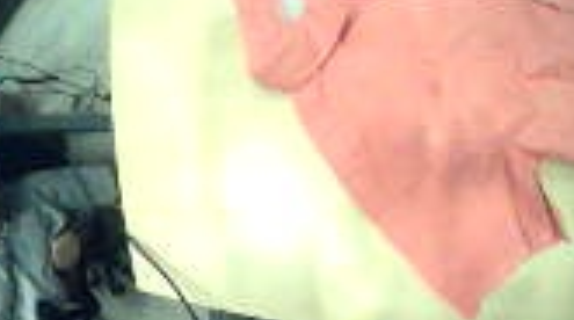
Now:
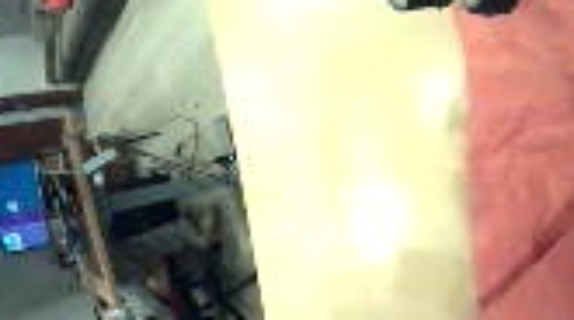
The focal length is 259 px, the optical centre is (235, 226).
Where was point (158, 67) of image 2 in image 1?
[70, 23]
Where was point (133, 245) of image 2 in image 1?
[20, 186]
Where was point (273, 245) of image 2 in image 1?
[127, 58]
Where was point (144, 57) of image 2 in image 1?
[59, 12]
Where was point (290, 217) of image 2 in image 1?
[142, 29]
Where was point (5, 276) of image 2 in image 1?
out of view
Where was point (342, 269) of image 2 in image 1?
[176, 51]
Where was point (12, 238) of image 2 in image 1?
out of view
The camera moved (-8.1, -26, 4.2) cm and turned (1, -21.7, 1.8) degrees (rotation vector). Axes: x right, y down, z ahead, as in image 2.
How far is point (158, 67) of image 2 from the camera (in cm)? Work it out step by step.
Match in image 1: (70, 23)
Lens distortion: too large to triangulate
Depth: about 177.4 cm
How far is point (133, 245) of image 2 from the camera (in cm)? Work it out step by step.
Match in image 1: (20, 186)
Lens distortion: too large to triangulate
Depth: about 131.5 cm
